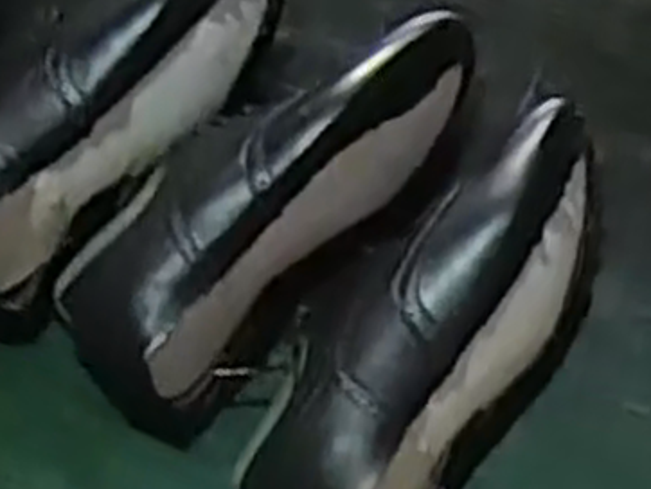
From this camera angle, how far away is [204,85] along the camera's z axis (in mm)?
765

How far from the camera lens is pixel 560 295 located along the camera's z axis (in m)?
0.66

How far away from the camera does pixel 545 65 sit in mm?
770

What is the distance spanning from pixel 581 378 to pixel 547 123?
5.03 inches

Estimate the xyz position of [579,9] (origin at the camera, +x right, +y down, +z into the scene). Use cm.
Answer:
(14.8, -13.6, 80.8)

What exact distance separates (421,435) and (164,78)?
0.25m

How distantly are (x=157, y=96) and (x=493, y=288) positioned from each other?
220 millimetres

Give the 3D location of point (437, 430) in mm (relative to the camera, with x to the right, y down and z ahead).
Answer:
(51, 85, 628)

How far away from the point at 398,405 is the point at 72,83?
10.12 inches

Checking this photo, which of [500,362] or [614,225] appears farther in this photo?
[614,225]

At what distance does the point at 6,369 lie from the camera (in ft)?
2.36

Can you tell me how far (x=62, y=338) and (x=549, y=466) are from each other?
10.16 inches

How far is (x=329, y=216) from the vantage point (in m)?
0.69

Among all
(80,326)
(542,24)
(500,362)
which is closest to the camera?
(500,362)

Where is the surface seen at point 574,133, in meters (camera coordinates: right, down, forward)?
(0.124, -0.055, 0.688)

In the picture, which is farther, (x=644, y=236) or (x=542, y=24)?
(x=542, y=24)

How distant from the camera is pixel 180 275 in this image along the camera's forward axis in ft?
2.15

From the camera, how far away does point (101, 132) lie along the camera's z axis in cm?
73.3

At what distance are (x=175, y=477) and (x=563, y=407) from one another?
194 mm

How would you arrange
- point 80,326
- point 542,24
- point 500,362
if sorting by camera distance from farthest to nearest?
point 542,24
point 80,326
point 500,362

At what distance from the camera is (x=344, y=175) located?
0.70 m

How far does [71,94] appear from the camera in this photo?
72.9 centimetres

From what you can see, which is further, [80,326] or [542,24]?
[542,24]
